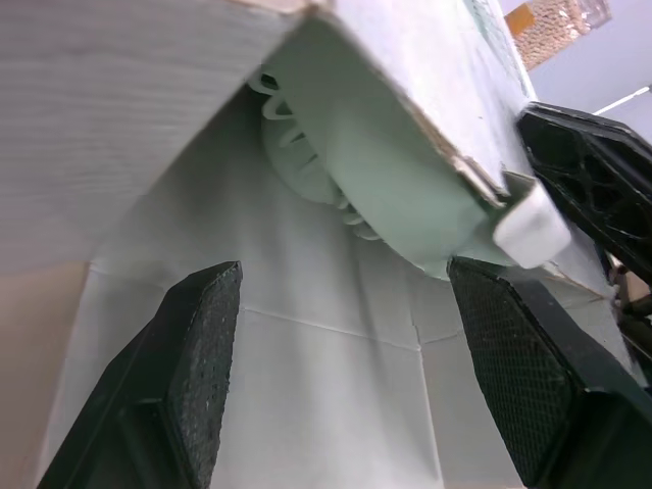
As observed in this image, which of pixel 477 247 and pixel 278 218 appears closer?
pixel 477 247

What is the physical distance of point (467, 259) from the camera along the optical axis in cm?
9.2

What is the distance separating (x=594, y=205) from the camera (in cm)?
13.3

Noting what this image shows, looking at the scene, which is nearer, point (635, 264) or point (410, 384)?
point (635, 264)

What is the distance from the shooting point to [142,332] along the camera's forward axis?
6.6cm

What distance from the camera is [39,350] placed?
0.255 feet

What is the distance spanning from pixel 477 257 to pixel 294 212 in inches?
3.01

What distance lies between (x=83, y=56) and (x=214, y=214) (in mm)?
77

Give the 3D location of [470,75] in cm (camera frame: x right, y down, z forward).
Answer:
(4.0, -4.6, 10.9)

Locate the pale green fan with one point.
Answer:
(347,174)

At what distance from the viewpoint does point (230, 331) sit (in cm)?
8.8

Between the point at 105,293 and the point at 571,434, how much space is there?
0.307ft

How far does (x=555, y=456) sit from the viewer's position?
0.200 feet

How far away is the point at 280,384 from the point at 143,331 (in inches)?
2.52

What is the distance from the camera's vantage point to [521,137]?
0.454 feet

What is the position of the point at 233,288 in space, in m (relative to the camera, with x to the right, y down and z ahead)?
(-0.021, 0.010, 0.091)

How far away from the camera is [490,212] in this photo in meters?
0.090

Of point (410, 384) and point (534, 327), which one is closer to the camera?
point (534, 327)
